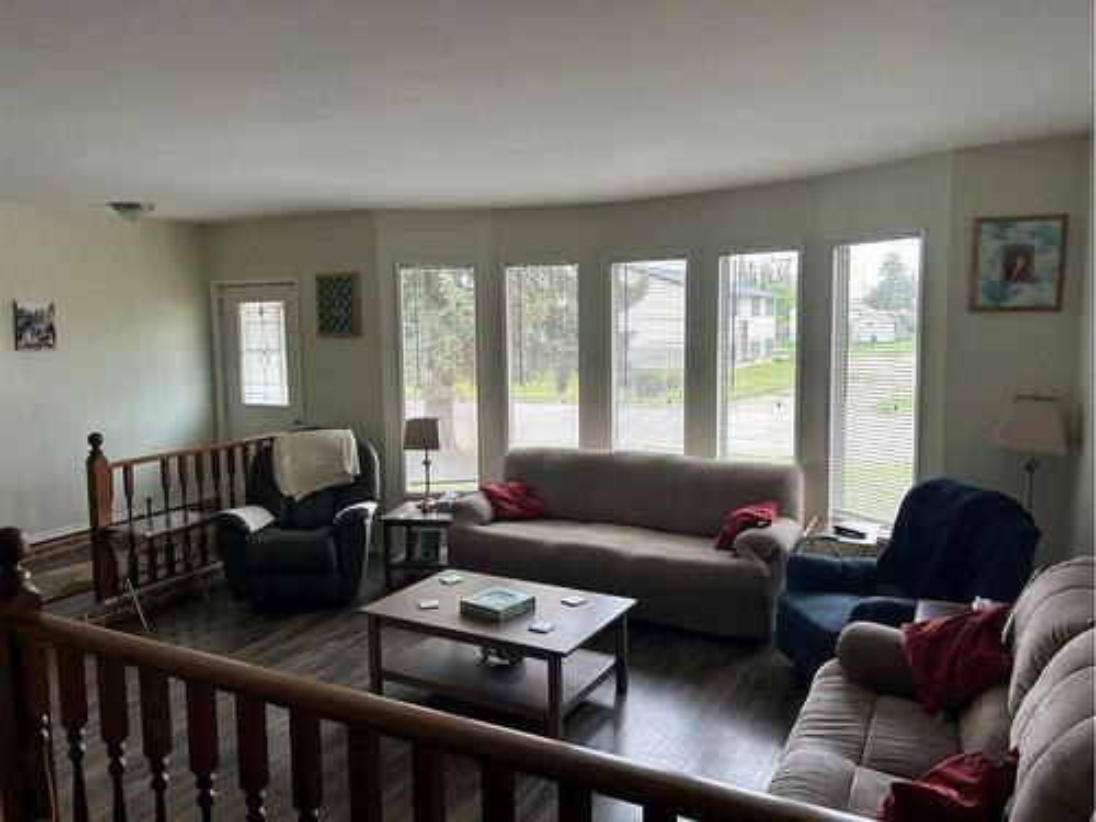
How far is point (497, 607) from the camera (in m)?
3.733
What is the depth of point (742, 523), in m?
4.680
